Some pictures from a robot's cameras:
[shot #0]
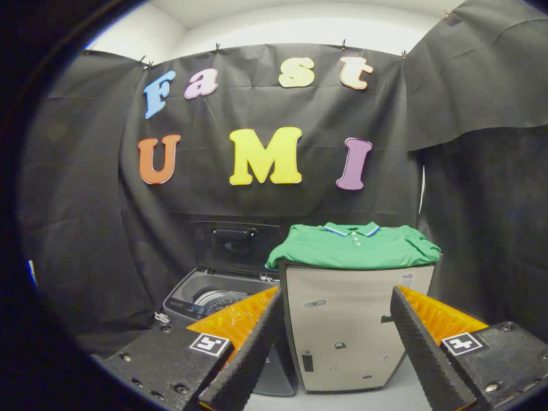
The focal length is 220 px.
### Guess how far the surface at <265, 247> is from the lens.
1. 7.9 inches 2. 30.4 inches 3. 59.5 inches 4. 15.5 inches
2. 30.4 inches

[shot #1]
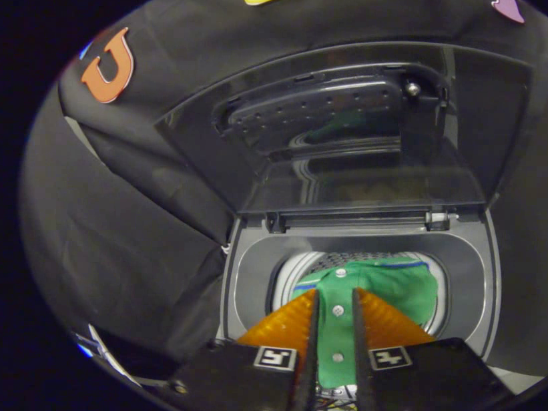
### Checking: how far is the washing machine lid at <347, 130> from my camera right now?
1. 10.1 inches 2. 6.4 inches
2. 6.4 inches

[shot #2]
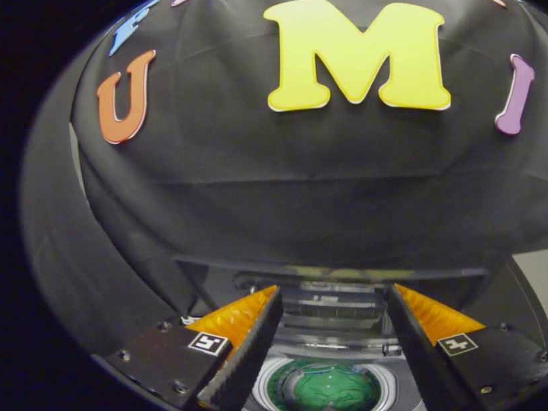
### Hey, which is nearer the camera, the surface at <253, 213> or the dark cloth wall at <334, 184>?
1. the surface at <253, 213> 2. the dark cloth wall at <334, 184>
2. the dark cloth wall at <334, 184>

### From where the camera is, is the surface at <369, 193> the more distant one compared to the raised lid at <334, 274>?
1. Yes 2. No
1. Yes

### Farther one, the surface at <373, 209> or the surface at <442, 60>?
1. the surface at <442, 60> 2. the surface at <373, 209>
2. the surface at <373, 209>

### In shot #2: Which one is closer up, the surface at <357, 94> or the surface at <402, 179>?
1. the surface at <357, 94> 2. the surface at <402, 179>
1. the surface at <357, 94>

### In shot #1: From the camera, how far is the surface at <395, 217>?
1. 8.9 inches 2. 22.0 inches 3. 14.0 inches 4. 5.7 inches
1. 8.9 inches

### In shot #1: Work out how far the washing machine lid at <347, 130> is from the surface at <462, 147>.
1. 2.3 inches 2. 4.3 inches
2. 4.3 inches

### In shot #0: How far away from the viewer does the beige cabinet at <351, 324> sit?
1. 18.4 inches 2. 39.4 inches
1. 18.4 inches

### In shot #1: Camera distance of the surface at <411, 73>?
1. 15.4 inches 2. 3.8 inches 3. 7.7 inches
2. 3.8 inches

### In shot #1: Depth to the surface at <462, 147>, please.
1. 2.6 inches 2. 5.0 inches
2. 5.0 inches

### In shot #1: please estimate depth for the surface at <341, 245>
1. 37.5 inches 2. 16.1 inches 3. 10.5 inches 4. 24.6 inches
3. 10.5 inches

